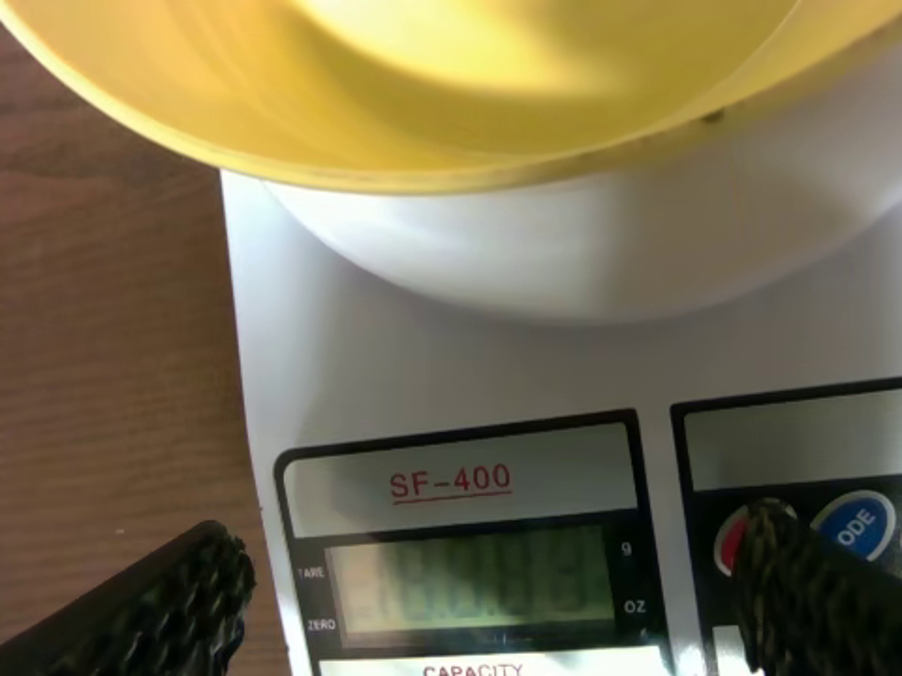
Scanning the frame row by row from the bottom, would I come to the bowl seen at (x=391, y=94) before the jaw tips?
No.
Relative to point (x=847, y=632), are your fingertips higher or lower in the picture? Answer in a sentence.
The fingertips are higher in the picture.
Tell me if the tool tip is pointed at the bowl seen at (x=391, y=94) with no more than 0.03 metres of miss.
no
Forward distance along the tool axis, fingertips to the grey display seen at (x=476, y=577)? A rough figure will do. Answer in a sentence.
The grey display seen at (x=476, y=577) lies ahead of the gripper tips, along the gripper axis, by 0.01 metres.
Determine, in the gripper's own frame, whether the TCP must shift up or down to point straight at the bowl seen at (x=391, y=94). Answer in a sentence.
To aim directly at the bowl seen at (x=391, y=94), the end effector must shift, in its own frame, up.
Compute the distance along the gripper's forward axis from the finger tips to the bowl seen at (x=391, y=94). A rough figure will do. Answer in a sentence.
The bowl seen at (x=391, y=94) lies ahead of the gripper tips, along the gripper axis, by 0.03 metres.
